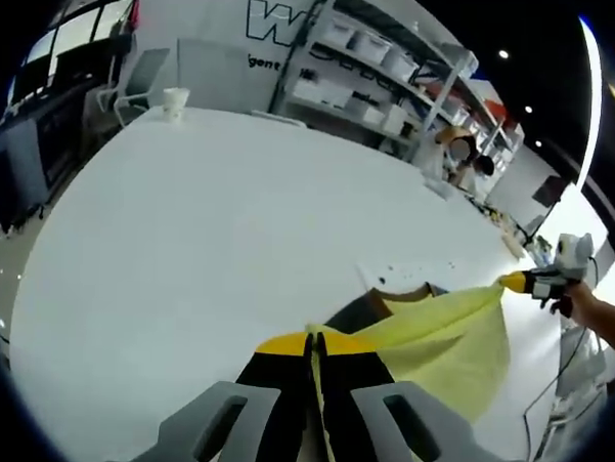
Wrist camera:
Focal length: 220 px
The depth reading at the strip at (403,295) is 26.2 centimetres.
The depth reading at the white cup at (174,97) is 36.8 centimetres.
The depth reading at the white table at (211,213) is 25.6 centimetres.
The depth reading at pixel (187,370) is 12.4 centimetres.
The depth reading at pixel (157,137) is 34.1 centimetres.
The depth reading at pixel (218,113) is 54.4 centimetres.
